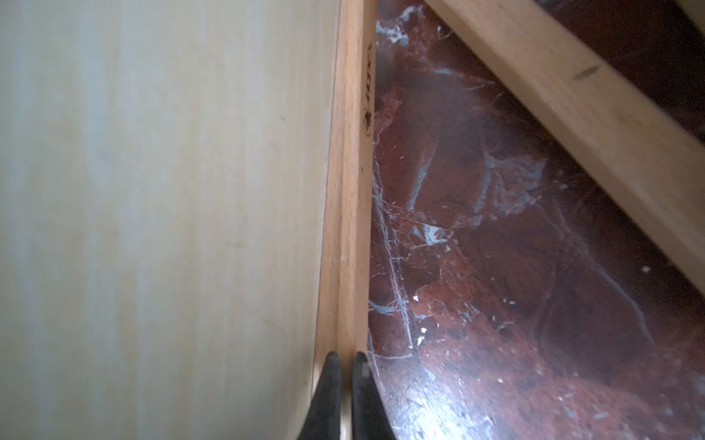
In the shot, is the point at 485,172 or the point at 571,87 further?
the point at 485,172

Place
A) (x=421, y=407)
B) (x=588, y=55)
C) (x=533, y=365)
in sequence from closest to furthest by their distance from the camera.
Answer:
(x=588, y=55)
(x=533, y=365)
(x=421, y=407)

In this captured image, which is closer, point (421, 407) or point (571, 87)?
point (571, 87)

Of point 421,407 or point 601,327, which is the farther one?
point 421,407

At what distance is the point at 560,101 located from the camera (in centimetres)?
8.7

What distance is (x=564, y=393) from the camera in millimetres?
104

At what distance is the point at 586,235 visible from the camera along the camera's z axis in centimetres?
10.2

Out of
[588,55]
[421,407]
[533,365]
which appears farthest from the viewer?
[421,407]

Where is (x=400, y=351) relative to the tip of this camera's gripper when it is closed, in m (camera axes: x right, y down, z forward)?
(0.030, 0.016, 0.040)

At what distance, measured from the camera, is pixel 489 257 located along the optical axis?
0.386 feet

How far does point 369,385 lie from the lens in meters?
0.075

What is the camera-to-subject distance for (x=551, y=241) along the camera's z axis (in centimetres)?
10.7

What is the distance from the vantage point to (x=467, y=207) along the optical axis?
4.80 inches

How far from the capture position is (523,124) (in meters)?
0.113

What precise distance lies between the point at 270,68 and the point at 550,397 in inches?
6.37

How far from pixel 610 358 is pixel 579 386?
0.053 ft

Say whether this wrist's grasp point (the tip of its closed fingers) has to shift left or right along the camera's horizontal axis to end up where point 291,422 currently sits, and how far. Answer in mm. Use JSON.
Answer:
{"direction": "left", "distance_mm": 19}

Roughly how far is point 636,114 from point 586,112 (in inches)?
0.48

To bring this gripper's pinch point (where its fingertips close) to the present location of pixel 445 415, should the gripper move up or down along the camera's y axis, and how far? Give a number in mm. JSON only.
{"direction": "down", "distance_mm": 40}

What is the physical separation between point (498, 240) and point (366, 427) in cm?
9.5

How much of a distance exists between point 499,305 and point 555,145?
0.071 m

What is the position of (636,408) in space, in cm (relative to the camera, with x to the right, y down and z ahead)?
(11.2, 6.7, 9.5)

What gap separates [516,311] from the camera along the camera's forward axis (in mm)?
112

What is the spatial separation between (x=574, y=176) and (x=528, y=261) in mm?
38

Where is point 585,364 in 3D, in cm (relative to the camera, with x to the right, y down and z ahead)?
(9.9, 5.5, 10.2)

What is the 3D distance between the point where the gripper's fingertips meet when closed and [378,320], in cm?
4.9

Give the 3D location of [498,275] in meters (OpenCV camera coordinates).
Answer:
(0.072, 0.024, 0.116)
